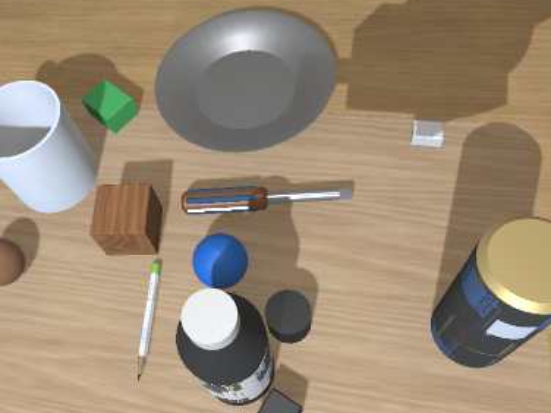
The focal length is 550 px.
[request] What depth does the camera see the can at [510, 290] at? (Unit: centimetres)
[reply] Approx. 28.4 centimeters
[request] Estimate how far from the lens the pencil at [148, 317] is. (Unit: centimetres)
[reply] Approx. 41.8 centimeters
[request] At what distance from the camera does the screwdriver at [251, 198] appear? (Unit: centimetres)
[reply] Approx. 44.6 centimeters
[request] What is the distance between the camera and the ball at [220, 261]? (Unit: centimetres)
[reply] Approx. 39.9 centimeters
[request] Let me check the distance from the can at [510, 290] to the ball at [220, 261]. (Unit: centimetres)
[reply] Approx. 19.2 centimeters
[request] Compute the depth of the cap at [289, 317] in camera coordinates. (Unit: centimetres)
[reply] Approx. 39.2 centimeters
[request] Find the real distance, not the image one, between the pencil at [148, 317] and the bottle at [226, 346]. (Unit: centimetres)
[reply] Approx. 14.2 centimeters
